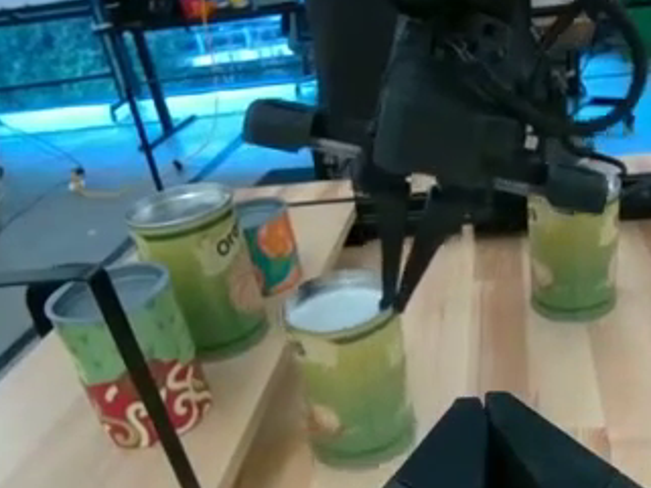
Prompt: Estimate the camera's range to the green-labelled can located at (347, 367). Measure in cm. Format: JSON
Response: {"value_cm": 36.0}

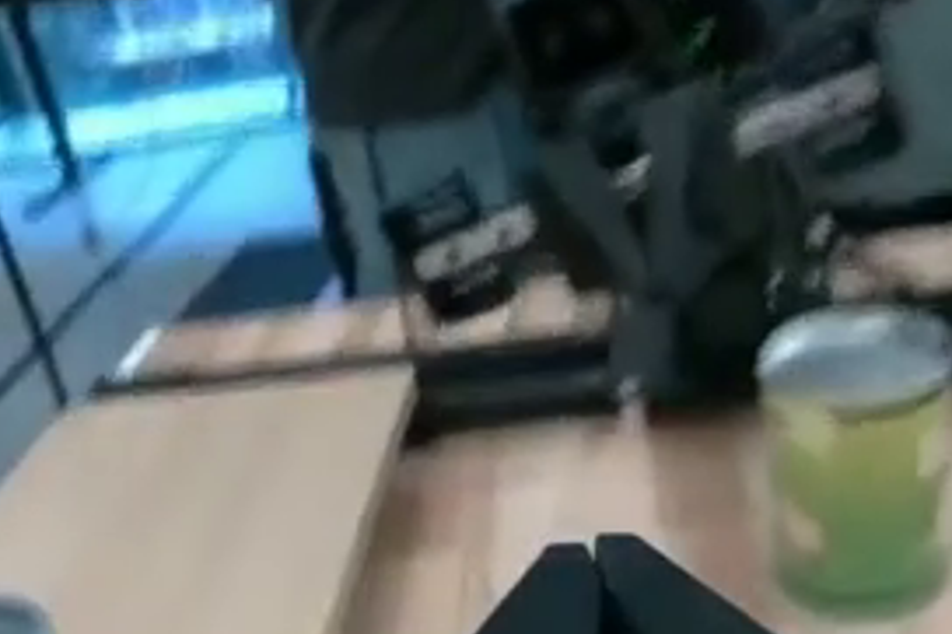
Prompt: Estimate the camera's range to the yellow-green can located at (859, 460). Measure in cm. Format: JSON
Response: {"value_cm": 39.7}

